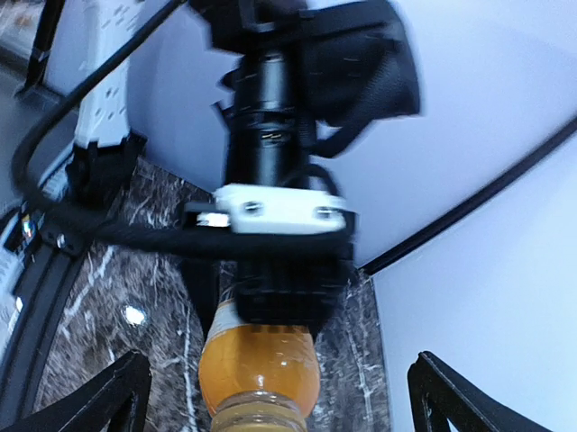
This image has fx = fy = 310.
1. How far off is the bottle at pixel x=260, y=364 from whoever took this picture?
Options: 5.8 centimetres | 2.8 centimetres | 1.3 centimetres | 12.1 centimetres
12.1 centimetres
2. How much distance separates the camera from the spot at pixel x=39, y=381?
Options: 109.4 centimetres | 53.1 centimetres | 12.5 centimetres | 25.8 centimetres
25.8 centimetres
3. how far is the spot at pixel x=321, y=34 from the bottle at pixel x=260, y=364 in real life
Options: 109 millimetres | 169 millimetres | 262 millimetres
169 millimetres
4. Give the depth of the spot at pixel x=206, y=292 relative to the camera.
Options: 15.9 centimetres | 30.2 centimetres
15.9 centimetres
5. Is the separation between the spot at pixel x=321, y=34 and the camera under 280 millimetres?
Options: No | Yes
Yes
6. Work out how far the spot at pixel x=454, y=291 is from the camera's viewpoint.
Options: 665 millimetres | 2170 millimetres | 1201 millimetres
665 millimetres
